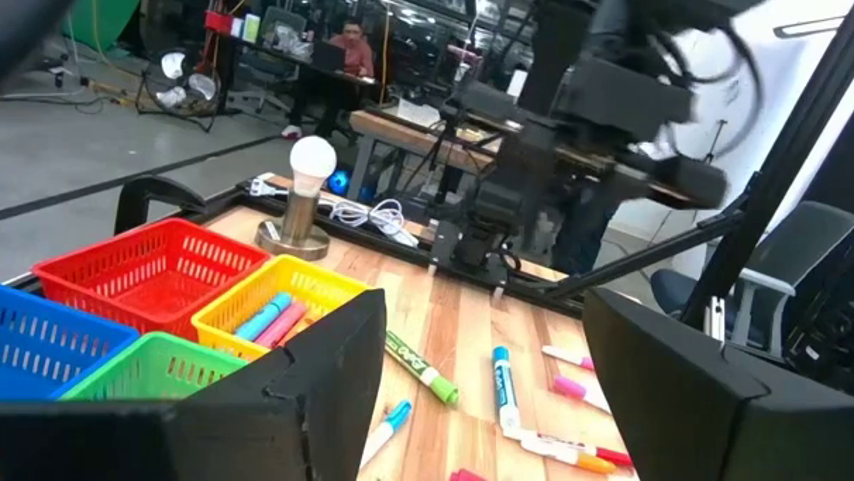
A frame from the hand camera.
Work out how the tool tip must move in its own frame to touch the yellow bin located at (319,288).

left by 0.147 metres / down by 0.163 metres / forward by 0.331 metres

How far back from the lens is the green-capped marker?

0.460 metres

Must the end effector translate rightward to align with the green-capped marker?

no

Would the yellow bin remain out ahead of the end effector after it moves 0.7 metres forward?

no

